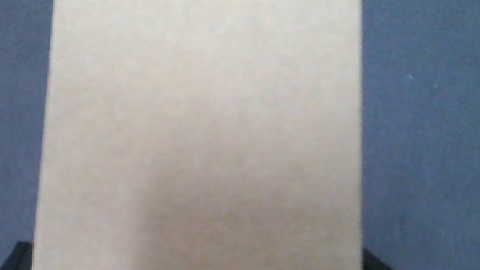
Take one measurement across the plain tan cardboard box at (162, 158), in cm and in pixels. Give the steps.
True size: about 5.2 cm
Edges: (43, 158), (360, 158)
Size in the image = 360 - 43 = 317 px
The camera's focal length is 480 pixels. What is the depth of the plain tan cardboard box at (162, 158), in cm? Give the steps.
Distance from the camera = focal length * true size / size in the image = 480 * 5.2 / 317 = 7.9 cm
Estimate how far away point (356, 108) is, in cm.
7.9
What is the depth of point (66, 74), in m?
0.080
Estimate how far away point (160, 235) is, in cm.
7.7
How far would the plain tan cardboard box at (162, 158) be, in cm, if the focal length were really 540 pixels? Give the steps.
Distance from the camera = focal length * true size / size in the image = 540 * 5.2 / 317 = 8.9 cm
